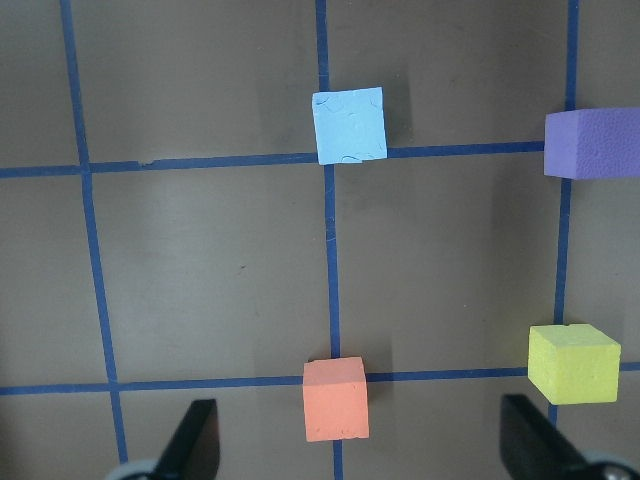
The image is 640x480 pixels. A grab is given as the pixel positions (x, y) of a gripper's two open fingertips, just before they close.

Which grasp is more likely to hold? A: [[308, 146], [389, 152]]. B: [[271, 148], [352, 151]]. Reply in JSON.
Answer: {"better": "A", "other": "finger_hits_object"}

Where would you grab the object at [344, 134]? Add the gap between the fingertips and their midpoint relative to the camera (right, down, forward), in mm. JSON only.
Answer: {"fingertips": [[304, 133], [392, 124]], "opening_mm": 81, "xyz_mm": [24, -103, 430]}

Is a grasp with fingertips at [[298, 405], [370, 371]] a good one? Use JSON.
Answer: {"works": true}

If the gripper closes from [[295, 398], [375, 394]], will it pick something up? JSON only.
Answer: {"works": true}

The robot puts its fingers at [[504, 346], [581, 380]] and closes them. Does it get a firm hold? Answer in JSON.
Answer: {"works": false, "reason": "finger_hits_object"}

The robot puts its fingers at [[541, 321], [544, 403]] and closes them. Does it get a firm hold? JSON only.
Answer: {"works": true}

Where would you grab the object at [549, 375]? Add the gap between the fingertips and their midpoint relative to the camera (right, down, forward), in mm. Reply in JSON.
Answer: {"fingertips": [[533, 391], [591, 322]], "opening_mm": 90, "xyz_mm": [241, 118, 467]}

